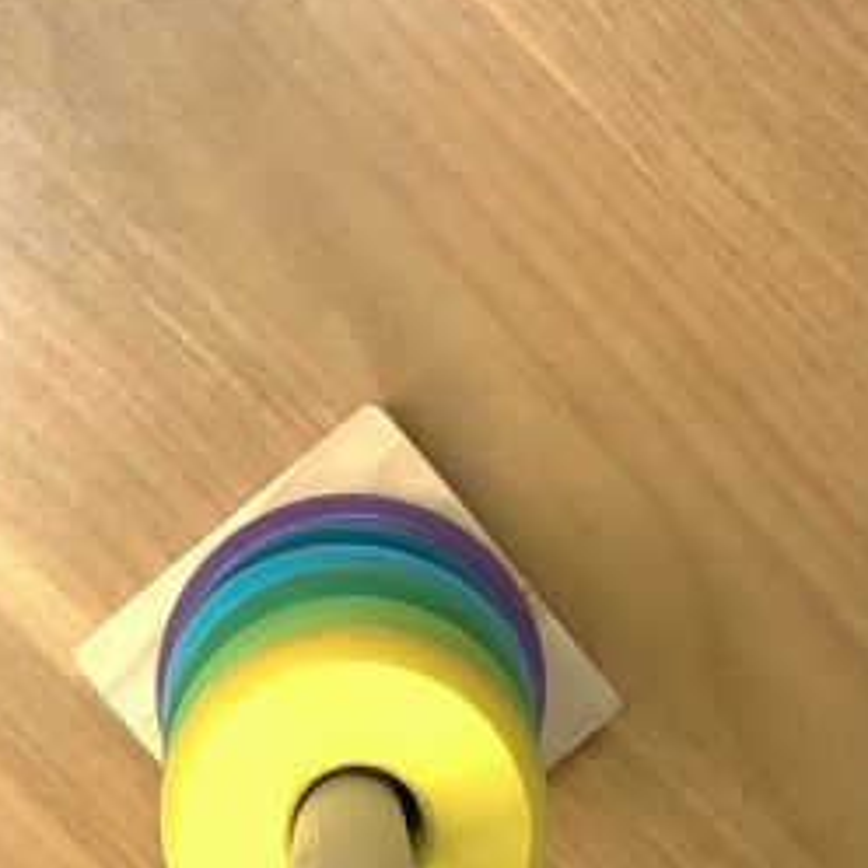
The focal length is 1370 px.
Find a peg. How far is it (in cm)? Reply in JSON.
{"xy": [351, 841], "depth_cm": 14.8}
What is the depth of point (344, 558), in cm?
22.2
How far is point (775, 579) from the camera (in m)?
0.304
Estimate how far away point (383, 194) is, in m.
0.295
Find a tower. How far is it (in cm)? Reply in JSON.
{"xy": [351, 607], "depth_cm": 18.6}
